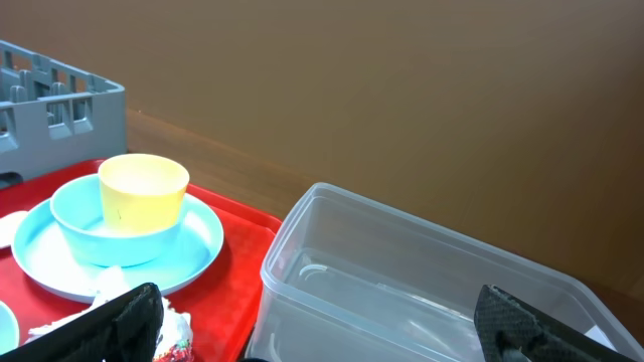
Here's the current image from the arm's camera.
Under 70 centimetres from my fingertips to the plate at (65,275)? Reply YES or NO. YES
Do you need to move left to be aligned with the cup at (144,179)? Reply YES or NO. YES
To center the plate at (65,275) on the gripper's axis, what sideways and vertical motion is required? 22.1 centimetres left, then 12.1 centimetres down
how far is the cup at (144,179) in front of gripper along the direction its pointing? About 20.3 centimetres
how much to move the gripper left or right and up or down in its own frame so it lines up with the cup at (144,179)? 16.4 centimetres left, then 5.4 centimetres down
